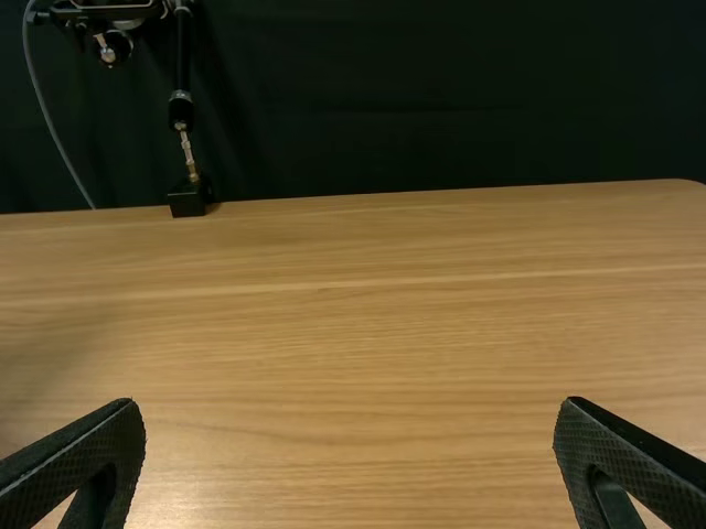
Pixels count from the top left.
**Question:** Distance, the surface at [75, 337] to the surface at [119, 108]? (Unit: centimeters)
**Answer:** Straight line: 43.1 cm.

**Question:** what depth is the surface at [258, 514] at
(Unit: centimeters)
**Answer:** The depth is 23.1 cm.

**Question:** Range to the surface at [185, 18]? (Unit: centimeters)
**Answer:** It's about 57.8 cm away.

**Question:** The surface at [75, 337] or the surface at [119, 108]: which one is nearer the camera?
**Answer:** That would be the surface at [75, 337].

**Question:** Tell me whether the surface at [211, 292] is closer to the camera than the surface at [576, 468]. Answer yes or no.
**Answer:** no

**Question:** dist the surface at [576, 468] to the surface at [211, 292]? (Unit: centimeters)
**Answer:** Approximately 37.9 cm.

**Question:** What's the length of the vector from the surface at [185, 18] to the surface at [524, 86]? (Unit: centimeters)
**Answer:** Approximately 48.8 cm.

